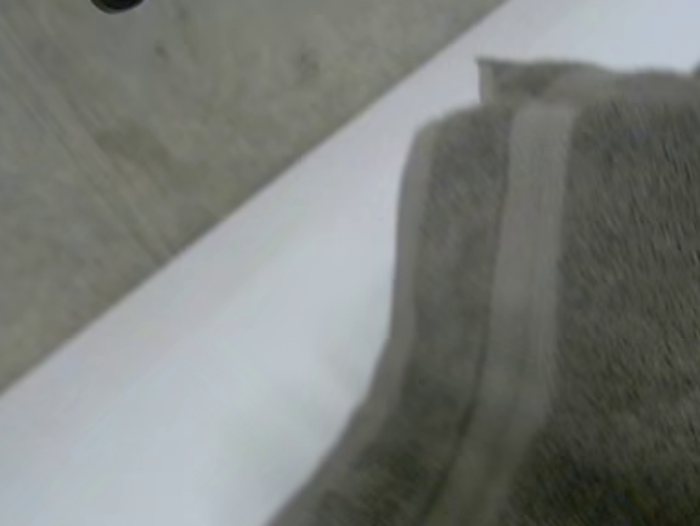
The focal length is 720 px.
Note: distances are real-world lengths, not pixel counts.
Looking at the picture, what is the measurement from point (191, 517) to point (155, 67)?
42.4 centimetres

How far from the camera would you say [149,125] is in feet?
2.07

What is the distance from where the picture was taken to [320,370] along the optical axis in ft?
1.19

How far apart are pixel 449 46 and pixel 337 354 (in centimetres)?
49.6

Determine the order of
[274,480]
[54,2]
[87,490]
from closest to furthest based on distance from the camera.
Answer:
1. [274,480]
2. [87,490]
3. [54,2]

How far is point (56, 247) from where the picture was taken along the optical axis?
609 millimetres

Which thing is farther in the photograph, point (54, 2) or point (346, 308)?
point (54, 2)

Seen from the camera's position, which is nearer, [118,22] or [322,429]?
[322,429]

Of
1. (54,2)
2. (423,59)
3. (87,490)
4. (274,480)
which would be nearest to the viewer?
(274,480)

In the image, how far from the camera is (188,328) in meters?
0.50

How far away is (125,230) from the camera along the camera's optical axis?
0.63 m

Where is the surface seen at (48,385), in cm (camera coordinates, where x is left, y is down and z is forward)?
(21.8, 8.8, 55.7)

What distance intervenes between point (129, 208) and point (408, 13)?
1.145 feet

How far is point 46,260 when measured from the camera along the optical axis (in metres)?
0.61

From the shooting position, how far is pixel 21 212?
59.2 cm

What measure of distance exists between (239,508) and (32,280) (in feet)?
1.22

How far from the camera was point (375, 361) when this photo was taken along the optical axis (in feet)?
1.10

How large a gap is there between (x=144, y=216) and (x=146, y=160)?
0.05m

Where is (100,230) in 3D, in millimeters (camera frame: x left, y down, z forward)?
(207, -28, 624)

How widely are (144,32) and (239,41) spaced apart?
8.5 centimetres

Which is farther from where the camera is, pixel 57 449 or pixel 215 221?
pixel 215 221

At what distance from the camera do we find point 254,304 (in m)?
0.47

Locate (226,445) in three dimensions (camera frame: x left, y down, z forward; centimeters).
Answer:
(5.6, 8.4, 35.1)
